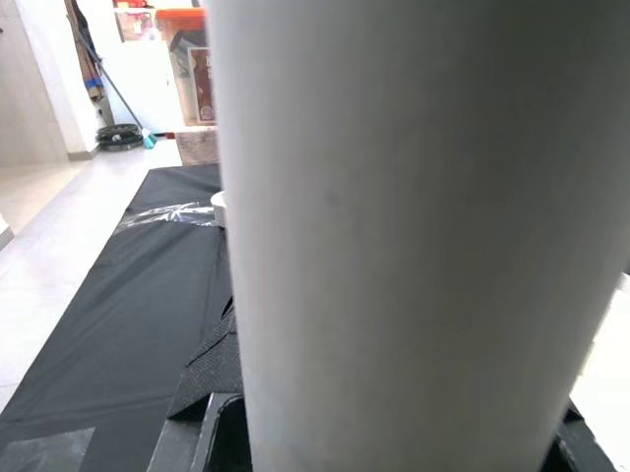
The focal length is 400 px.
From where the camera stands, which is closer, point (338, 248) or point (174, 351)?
point (338, 248)

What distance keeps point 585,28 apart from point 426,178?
0.89 inches

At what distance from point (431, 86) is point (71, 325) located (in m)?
0.40

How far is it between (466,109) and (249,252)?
3.4cm

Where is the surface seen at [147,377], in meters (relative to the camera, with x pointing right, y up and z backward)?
(-0.127, -0.109, -0.298)

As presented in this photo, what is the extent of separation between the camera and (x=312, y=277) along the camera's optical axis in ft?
0.17

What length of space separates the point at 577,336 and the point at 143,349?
332 mm

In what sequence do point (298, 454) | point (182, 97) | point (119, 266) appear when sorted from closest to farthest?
1. point (298, 454)
2. point (119, 266)
3. point (182, 97)

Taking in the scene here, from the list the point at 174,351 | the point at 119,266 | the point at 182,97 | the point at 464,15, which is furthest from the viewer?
the point at 182,97

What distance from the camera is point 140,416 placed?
269 mm

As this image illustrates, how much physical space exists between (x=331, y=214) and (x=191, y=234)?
0.46 metres

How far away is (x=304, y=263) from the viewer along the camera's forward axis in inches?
2.06

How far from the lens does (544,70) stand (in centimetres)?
4.4

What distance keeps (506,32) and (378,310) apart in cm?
3.5

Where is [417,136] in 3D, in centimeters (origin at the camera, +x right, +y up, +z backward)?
(1.2, 1.1, -4.6)

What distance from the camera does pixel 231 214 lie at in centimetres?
6.0

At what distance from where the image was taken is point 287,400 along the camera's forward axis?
0.06 m

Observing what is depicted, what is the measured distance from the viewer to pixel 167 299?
1.248ft

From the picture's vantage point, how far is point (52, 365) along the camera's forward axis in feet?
1.02

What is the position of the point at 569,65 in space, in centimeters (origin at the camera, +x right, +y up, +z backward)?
(2.8, 1.8, -4.4)

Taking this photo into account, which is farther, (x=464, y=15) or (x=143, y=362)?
(x=143, y=362)

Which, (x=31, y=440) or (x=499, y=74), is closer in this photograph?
(x=499, y=74)

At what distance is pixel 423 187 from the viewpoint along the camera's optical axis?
47 millimetres
